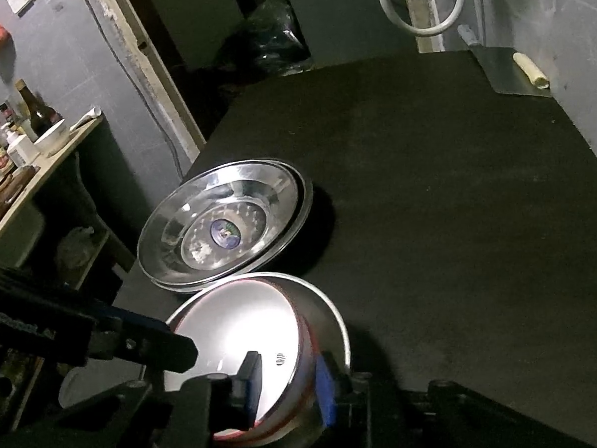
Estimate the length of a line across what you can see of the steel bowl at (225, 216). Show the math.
Real size ≈ 16.0 cm
Edge pixels: (139, 262), (298, 183)
Apparent size = √((298 - 139)² + (262 - 183)²) = 178 px
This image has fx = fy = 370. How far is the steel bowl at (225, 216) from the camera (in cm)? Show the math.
Distance from the camera = focal length · real size / apparent size = 370 · 16.0 / 178 = 33.3 cm
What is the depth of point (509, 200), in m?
0.263
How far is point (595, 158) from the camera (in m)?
0.253
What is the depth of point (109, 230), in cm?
125.5
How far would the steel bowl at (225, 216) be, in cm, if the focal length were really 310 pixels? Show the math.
Distance from the camera = focal length · real size / apparent size = 310 · 16.0 / 178 = 27.9 cm
